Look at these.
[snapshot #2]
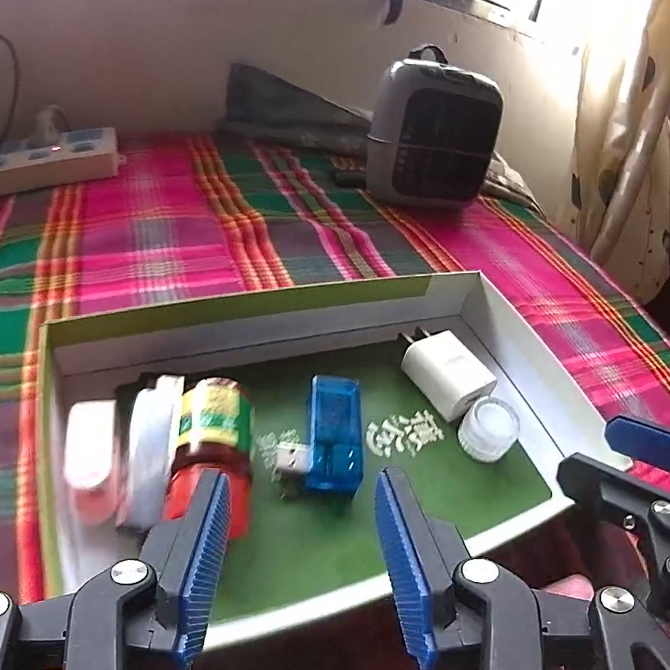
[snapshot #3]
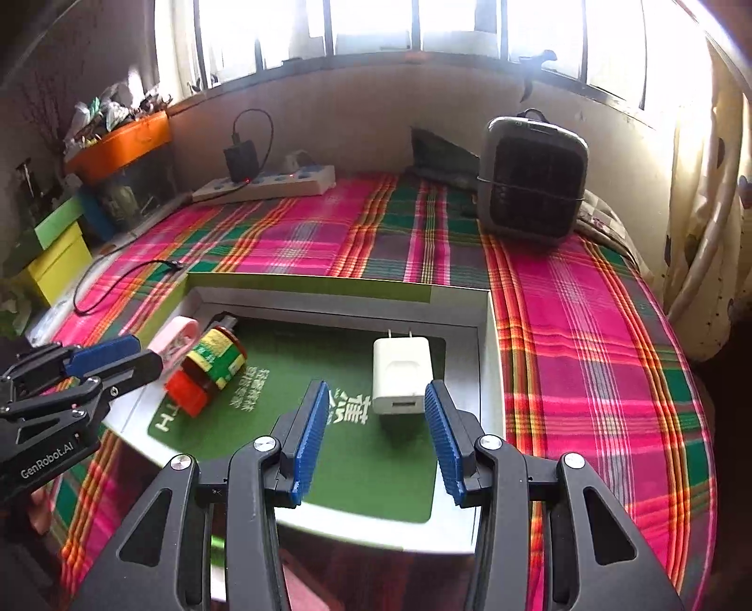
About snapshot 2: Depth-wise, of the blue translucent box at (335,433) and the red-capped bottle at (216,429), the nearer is the red-capped bottle.
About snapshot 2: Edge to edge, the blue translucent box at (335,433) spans 23 millimeters.
